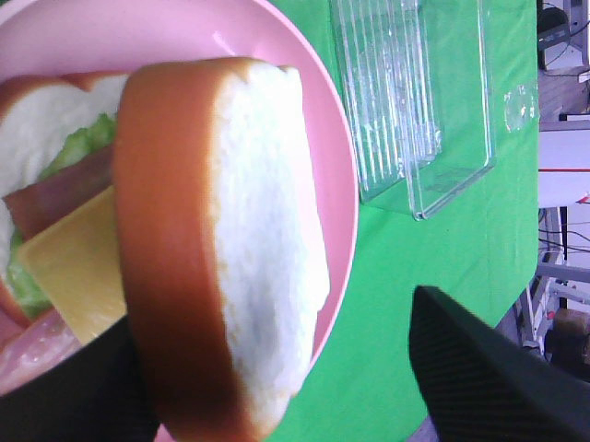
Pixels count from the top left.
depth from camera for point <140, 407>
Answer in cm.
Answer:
around 9.3 cm
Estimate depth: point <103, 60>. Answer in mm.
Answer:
around 172 mm
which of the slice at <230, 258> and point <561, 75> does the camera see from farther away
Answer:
point <561, 75>
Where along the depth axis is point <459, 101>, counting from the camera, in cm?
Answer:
around 38.1 cm
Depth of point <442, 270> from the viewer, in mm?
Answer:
around 434 mm
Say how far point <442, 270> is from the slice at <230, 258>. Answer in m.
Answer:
around 0.391 m
